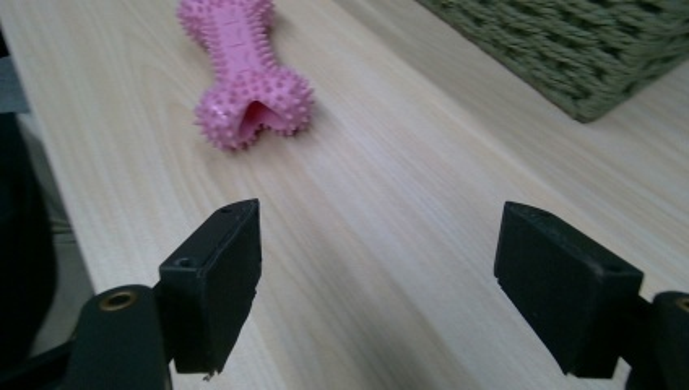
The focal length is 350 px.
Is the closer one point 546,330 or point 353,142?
point 546,330

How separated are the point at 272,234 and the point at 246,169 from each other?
40 millimetres

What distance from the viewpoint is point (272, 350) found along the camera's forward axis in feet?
0.454

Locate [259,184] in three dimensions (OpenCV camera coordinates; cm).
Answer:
(-4.2, -0.5, 17.5)

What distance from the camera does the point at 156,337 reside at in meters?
0.053

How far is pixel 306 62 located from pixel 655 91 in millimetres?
195

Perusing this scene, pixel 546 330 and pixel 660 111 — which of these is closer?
pixel 546 330

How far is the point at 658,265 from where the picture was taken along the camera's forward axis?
5.75 inches

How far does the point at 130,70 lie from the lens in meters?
0.220

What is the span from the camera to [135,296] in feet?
0.204

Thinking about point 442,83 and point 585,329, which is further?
point 442,83

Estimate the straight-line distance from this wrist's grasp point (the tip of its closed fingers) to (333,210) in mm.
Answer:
56

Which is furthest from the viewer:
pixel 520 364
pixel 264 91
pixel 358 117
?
pixel 358 117

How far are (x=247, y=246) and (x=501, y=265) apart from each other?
2.67 inches

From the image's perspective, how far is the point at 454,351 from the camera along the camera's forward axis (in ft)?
0.441

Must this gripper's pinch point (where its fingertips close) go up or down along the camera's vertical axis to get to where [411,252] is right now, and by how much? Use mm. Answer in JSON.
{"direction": "down", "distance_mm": 19}

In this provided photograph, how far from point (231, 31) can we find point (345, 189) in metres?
0.109

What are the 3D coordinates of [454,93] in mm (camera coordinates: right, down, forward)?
(62, -57, 197)

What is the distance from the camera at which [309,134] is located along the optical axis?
0.188 meters

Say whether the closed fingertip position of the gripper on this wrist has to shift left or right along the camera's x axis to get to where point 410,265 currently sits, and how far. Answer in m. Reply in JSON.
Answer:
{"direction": "right", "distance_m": 0.020}

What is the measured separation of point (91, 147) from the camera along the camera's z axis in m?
0.192

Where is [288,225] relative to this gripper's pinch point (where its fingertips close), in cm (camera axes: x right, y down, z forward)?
(-3.4, 0.8, 5.1)

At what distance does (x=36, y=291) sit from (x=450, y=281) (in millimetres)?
270

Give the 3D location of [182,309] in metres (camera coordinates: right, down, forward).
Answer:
(-0.030, 0.021, 0.065)

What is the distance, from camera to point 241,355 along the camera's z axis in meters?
0.138

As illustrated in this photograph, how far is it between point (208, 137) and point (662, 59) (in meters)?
0.220

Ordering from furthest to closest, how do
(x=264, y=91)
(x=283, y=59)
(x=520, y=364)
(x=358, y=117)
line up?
(x=283, y=59) > (x=358, y=117) > (x=264, y=91) > (x=520, y=364)
